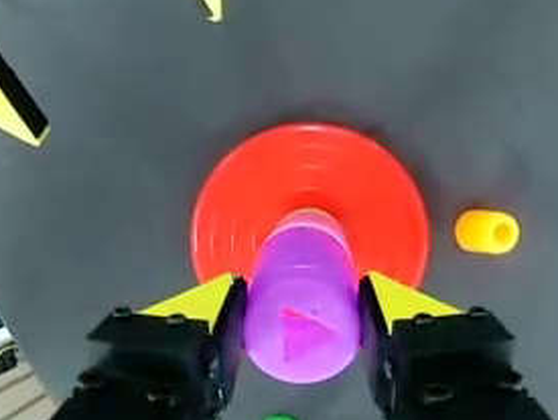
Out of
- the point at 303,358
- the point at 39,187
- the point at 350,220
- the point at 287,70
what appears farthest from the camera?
the point at 39,187

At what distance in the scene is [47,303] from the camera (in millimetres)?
342

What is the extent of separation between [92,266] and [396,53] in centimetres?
30.3

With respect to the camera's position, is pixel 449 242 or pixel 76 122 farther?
pixel 76 122

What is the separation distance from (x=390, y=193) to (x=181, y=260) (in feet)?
0.54

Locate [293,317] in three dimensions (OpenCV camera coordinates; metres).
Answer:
(0.003, 0.025, 0.097)

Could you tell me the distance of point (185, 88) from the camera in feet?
1.07

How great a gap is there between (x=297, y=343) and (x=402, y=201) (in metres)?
0.21

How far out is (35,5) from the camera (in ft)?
1.11

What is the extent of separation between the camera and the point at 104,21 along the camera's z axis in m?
0.33

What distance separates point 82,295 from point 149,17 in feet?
0.80

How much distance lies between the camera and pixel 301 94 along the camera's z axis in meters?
0.32

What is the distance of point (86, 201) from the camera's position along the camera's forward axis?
33.5cm

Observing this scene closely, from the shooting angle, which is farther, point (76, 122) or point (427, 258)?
point (76, 122)

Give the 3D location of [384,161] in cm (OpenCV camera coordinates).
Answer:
(7.3, -3.3, 29.1)

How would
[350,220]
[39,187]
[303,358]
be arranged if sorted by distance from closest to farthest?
[303,358], [350,220], [39,187]

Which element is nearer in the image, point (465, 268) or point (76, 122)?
point (465, 268)

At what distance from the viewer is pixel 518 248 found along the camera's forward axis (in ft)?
1.00

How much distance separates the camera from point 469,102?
0.30 meters

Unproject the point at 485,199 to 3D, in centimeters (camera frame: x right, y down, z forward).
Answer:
(15.9, -0.3, 30.6)

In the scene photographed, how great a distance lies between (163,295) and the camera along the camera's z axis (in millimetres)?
329

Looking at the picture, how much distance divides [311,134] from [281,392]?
202 mm

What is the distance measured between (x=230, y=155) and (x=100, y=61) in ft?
0.49
